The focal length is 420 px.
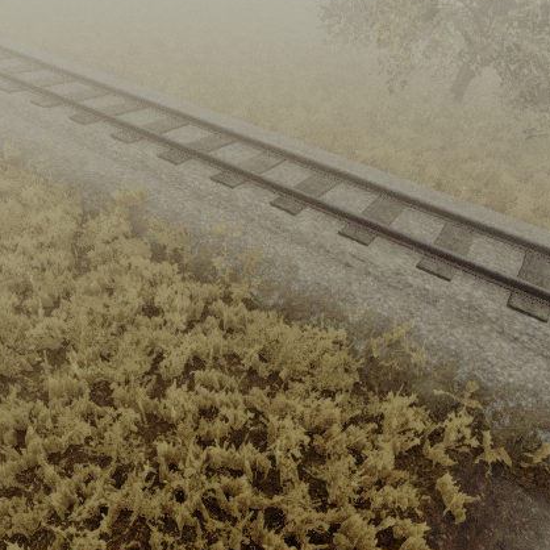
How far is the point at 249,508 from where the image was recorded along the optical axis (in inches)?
162

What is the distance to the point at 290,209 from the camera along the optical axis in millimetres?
7810

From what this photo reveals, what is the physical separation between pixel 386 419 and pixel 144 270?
13.2 ft

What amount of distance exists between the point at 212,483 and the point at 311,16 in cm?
3339

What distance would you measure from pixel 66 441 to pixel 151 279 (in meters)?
2.75

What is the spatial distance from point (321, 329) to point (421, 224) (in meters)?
3.44

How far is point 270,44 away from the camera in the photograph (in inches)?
815

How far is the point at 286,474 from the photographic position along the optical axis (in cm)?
410

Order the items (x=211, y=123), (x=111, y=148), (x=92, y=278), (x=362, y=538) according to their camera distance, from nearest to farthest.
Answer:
(x=362, y=538), (x=92, y=278), (x=111, y=148), (x=211, y=123)

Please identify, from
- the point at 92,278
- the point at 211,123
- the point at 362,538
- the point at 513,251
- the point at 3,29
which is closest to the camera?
the point at 362,538

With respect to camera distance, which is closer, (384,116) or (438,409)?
(438,409)

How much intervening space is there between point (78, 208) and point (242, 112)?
23.1 ft

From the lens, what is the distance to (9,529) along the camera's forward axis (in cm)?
320

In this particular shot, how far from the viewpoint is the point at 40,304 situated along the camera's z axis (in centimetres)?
527

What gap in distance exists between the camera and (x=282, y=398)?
470cm

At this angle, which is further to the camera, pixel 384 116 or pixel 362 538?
pixel 384 116

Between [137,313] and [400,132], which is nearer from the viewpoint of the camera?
[137,313]

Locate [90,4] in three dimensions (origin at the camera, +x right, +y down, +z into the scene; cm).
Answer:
(-1025, -1469, 2399)

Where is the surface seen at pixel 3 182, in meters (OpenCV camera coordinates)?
(-4.99, -1.67, 7.54)

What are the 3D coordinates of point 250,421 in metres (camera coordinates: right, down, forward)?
(-0.29, 1.70, 4.68)

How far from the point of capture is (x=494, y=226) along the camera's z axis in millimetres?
8101

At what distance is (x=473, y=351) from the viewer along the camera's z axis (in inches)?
230

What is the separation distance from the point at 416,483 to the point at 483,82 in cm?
2021
